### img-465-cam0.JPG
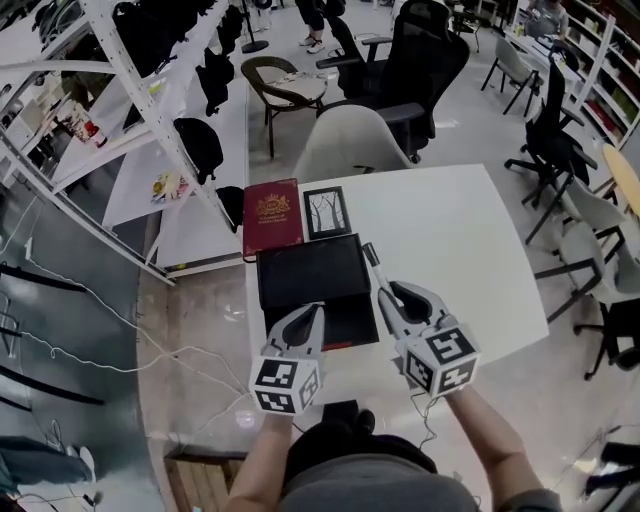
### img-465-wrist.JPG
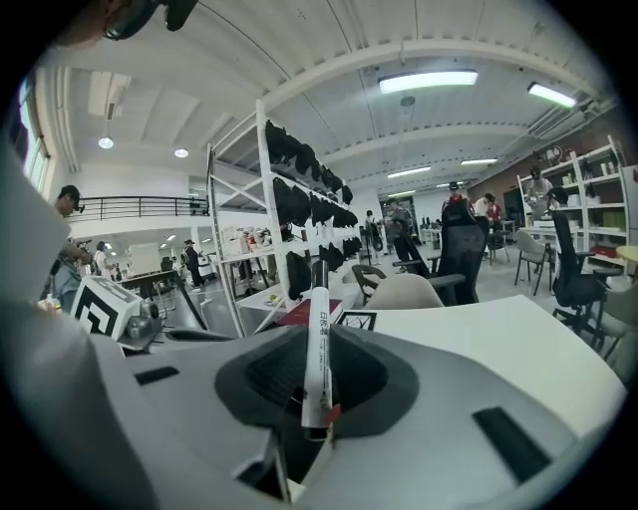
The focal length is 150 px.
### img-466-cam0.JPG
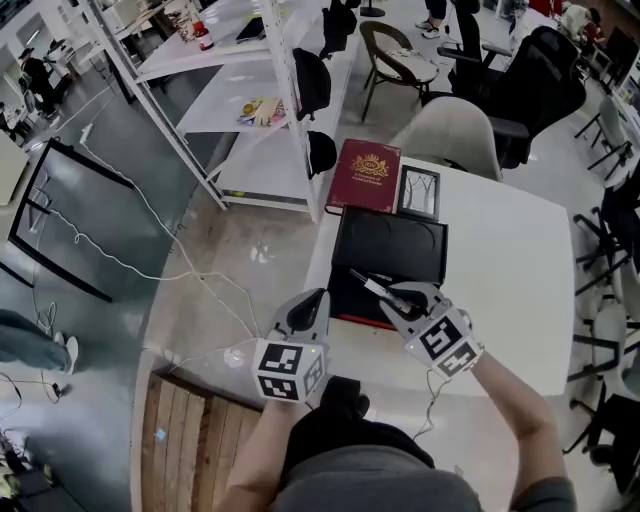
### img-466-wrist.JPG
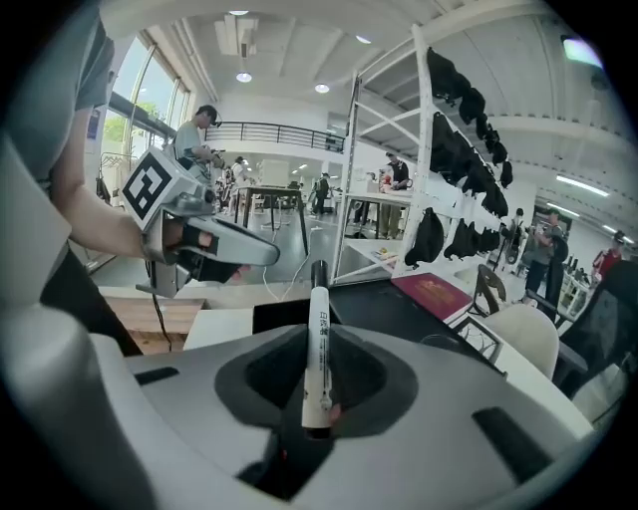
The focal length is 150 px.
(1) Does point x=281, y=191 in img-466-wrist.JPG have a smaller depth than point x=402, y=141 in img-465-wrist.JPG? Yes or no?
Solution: yes
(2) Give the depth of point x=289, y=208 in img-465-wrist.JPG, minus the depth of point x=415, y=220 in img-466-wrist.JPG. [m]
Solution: 0.22 meters
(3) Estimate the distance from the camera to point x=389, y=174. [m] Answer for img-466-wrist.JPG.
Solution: 0.81 meters
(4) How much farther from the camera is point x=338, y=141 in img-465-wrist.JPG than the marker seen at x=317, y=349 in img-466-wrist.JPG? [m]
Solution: 2.42 meters
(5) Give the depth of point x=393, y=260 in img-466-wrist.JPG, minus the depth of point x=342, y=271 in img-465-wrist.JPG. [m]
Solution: -0.88 meters
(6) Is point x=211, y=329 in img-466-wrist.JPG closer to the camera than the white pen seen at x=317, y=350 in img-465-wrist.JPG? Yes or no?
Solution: no
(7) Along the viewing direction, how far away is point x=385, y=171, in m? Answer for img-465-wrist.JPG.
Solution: 3.96 meters
